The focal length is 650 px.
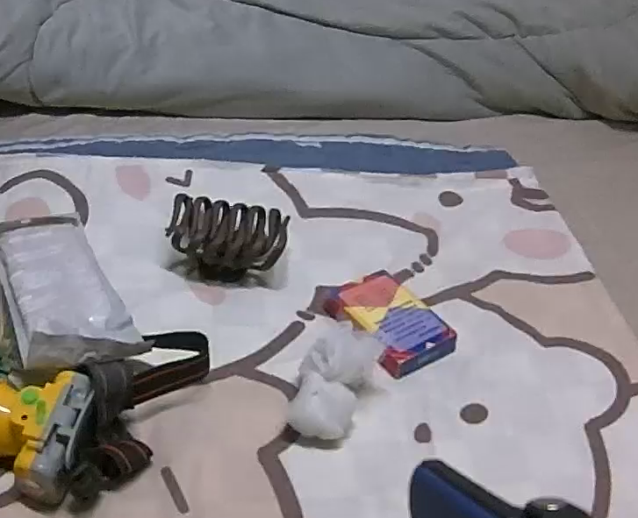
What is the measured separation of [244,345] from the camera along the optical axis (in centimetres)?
46.6

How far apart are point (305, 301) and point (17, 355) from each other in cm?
22.4

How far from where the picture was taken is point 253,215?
1.703ft

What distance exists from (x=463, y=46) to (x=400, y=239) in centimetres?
35.7

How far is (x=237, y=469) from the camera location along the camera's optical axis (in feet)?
1.231

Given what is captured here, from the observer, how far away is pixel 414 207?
2.022 ft

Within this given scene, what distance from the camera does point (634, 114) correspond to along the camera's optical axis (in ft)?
2.863

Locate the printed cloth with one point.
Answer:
(498, 486)

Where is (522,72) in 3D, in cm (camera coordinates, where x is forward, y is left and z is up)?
(82.1, -27.7, 24.8)

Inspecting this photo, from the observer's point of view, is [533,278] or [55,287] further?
[533,278]

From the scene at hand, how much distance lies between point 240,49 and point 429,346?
0.451 metres

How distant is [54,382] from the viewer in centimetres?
37.0

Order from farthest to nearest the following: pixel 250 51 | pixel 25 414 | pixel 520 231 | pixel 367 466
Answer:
pixel 250 51 → pixel 520 231 → pixel 367 466 → pixel 25 414

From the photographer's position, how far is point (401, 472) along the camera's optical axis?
38.8cm

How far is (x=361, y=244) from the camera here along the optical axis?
568 millimetres

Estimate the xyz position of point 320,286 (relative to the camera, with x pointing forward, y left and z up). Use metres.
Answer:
(0.528, -0.002, -0.022)

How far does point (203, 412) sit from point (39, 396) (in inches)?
4.24

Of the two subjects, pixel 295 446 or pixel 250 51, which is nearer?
pixel 295 446
